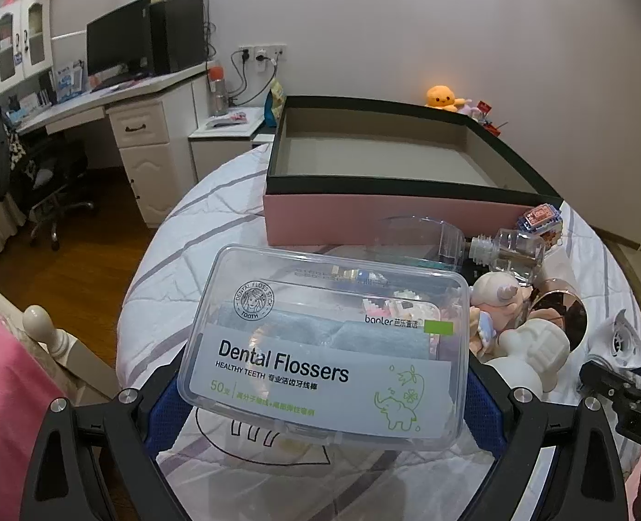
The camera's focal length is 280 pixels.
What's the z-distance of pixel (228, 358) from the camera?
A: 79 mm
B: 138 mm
A: 79 mm
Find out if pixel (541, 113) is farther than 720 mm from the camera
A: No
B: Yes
B: Yes
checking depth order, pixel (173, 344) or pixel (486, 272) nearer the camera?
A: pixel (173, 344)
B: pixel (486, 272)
A: pixel (173, 344)
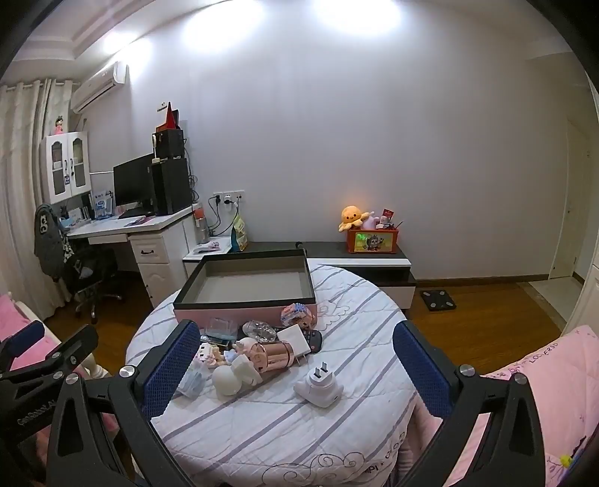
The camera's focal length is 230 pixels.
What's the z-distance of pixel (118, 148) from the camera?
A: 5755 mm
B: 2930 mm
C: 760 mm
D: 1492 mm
D: 1492 mm
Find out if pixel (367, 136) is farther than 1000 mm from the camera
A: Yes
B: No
A: Yes
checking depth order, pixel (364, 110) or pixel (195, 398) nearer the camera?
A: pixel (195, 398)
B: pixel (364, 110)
A: pixel (195, 398)
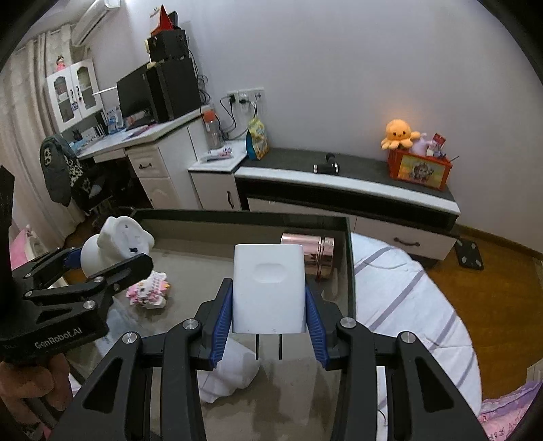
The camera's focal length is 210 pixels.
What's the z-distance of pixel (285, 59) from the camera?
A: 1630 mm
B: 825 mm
B: 825 mm
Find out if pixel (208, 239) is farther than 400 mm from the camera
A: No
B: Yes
A: No
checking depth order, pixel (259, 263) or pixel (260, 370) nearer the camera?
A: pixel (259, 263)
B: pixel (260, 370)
A: pixel (259, 263)
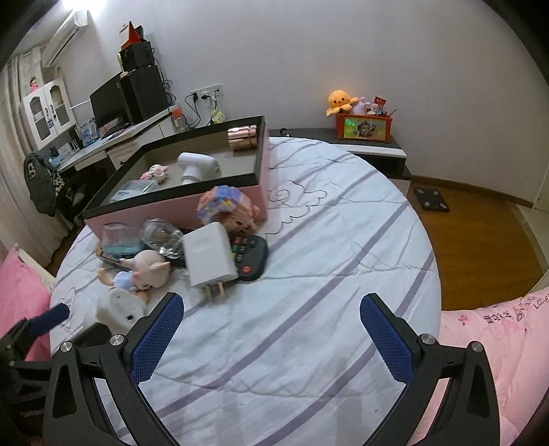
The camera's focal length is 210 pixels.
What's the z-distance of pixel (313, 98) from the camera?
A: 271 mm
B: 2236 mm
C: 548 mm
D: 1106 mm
D: 1106 mm
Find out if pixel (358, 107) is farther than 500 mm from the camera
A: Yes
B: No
A: Yes
